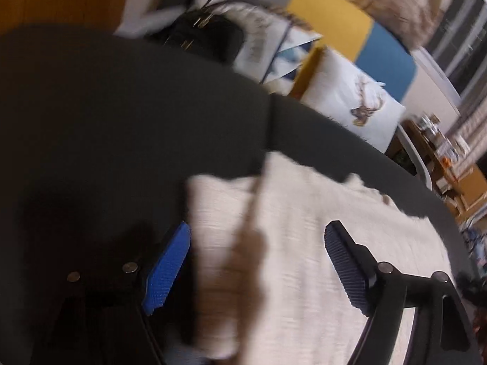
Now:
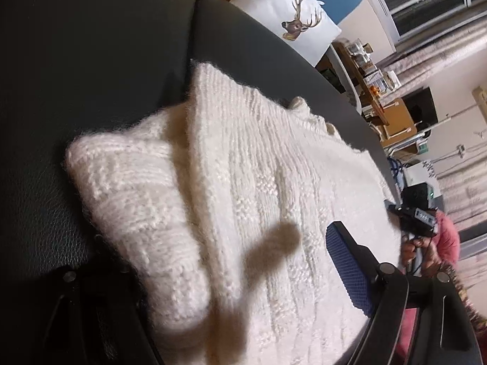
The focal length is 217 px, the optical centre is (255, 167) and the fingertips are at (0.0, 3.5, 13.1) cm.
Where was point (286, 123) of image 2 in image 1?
[333, 190]
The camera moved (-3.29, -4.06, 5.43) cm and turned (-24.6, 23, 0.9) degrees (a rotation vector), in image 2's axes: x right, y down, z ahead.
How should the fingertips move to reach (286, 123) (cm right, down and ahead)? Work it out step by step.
Match in image 1: (333, 190)
Lens distortion: too large to triangulate
Estimated depth ≈ 17.3 cm
Right of the camera ≈ 2.6 cm
Down from the camera ≈ -3.6 cm
From the fingertips = (right, down, depth) − fingertips = (2.6, -3.6, 17.3) − (0.0, 3.5, 13.1) = (2.6, -7.1, 4.2) cm
Would closing now pinch that exact spot? no
